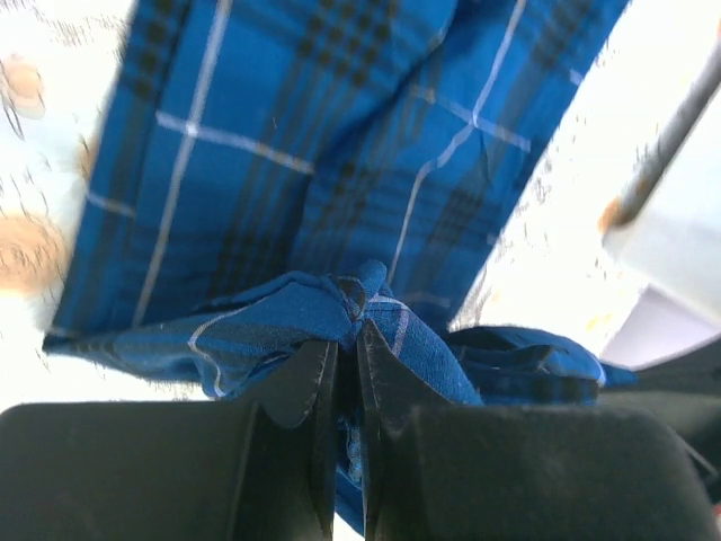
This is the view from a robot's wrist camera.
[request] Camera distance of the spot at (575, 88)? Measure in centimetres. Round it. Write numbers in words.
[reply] thirty centimetres
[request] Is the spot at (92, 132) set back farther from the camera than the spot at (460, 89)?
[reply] no
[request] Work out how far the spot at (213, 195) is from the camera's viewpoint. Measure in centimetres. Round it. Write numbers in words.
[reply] twenty-one centimetres
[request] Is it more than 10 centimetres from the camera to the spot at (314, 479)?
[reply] no
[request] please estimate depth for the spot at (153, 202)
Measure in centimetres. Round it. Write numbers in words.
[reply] twenty centimetres
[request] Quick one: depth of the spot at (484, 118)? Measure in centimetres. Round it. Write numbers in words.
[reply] twenty-seven centimetres
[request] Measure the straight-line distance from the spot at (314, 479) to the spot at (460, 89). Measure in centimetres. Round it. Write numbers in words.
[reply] twenty-two centimetres
